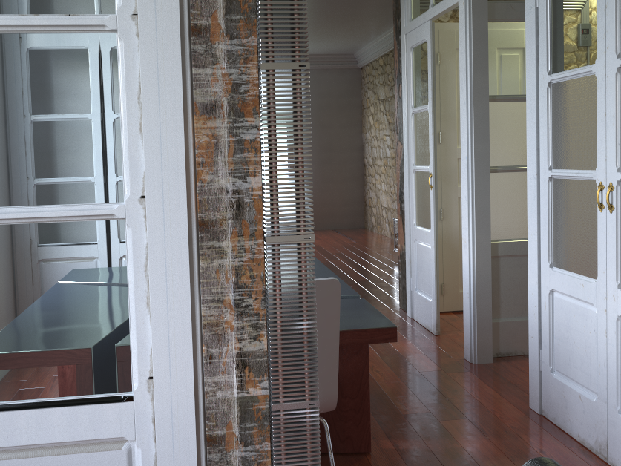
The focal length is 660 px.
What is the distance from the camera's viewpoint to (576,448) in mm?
2901

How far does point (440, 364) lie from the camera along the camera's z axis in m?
4.05

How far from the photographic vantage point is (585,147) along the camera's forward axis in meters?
2.77

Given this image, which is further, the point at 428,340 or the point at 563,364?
the point at 428,340

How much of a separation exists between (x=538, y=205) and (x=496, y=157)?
952mm

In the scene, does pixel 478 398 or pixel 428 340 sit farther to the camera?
pixel 428 340

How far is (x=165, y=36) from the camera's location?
147cm

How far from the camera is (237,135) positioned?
1.50 m

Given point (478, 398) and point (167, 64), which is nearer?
point (167, 64)

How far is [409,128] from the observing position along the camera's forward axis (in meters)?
4.99

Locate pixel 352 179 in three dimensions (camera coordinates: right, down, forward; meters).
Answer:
(0.72, -0.93, 11.47)

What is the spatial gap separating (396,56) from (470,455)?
3365 millimetres

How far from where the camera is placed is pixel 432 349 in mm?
4348

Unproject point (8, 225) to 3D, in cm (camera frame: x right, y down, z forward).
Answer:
(-69, -2, 148)

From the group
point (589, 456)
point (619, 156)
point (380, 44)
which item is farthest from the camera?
point (380, 44)

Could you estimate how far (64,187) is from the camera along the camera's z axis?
1491mm

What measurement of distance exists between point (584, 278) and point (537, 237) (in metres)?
0.38

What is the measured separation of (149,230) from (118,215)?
0.26 ft

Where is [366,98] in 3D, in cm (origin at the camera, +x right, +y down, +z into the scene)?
(95, -227, 1101)

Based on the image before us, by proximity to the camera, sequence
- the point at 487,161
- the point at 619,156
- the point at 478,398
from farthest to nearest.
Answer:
1. the point at 487,161
2. the point at 478,398
3. the point at 619,156

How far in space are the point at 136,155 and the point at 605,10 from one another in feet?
6.56

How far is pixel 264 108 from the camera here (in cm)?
154

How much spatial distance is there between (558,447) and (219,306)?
2.01 m
